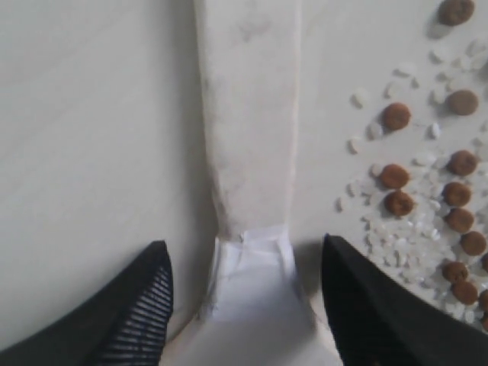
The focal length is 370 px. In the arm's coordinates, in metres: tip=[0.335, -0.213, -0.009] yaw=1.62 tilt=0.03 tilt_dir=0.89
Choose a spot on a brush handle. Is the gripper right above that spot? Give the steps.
Brush handle: pixel (247, 138)
Spot straight below the gripper: (247, 266)
Offset right in the picture ≈ -0.001 m
Offset up in the picture ≈ 0.043 m
Picture right, in the arm's axes = (cos(yaw), sin(yaw)) = (cos(1.62), sin(1.62)) = (-0.049, 0.999)
Picture up, in the arm's axes = (-sin(yaw), cos(yaw)) = (-0.999, -0.049)
Move = offset right * picture right + offset up * picture up = -0.001 * (-0.049, 0.999) + 0.043 * (-0.999, -0.049) = (-0.043, -0.003) m
Goal = tip + move = (0.335, -0.213) + (-0.043, -0.003) = (0.292, -0.216) m
Length of the move = sqrt((-0.043)^2 + (-0.003)^2) = 0.043 m
Lined up (within 0.02 m)? 0.043 >= 0.02, so no
